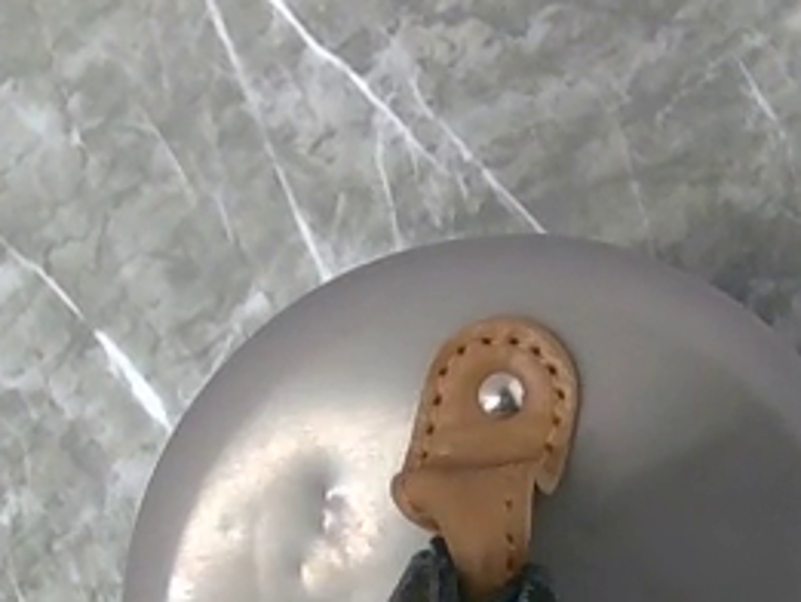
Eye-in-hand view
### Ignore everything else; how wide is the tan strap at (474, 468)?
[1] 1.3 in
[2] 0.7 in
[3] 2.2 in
[2] 0.7 in

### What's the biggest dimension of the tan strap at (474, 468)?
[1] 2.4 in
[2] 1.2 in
[2] 1.2 in

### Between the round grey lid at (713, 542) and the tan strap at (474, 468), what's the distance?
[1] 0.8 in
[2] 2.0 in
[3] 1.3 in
[3] 1.3 in

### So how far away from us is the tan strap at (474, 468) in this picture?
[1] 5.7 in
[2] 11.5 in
[1] 5.7 in

